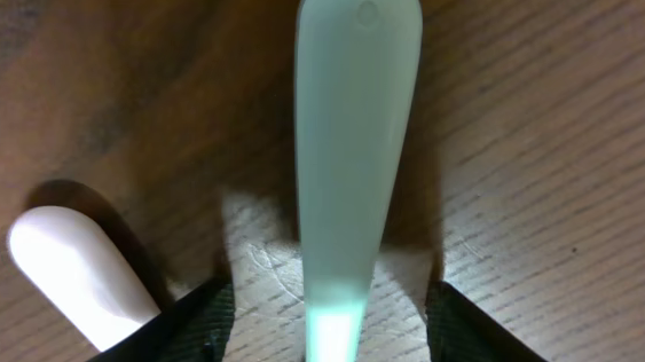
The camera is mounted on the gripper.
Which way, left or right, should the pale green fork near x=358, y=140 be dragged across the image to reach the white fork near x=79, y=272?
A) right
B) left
B
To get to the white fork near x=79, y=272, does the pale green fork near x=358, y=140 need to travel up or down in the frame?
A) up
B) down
B
